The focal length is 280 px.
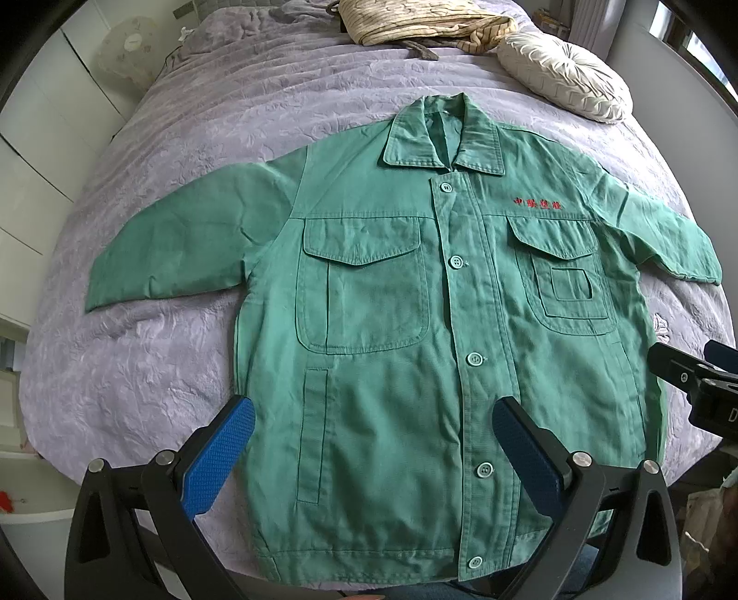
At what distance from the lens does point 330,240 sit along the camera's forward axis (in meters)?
0.31

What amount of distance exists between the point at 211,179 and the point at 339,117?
0.23 metres

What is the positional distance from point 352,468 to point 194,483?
18.6 centimetres

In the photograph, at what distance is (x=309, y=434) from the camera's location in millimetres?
242

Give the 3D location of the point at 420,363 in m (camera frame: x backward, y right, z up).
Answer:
(-0.255, 0.045, -0.046)

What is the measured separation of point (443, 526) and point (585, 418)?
0.554 ft

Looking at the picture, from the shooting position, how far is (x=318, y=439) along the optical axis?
240mm

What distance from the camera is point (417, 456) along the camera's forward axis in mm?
220

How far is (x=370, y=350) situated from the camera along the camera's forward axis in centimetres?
26.6

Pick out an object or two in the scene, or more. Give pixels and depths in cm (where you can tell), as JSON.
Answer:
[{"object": "lilac quilted cover", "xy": [161, 360], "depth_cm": 27.2}, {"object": "crumpled striped beige cloth", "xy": [415, 23]}, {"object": "green work jacket", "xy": [396, 350], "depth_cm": 26.3}]

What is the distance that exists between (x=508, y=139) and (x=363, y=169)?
0.741ft

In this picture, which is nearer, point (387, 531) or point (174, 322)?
point (387, 531)

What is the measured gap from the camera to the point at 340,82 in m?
0.43

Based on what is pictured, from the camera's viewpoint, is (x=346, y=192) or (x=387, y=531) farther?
(x=346, y=192)

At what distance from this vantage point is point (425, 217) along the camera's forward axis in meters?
0.31

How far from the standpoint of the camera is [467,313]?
0.882 feet

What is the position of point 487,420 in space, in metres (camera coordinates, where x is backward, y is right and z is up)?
(-0.220, 0.101, -0.094)

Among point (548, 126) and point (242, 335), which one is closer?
point (242, 335)
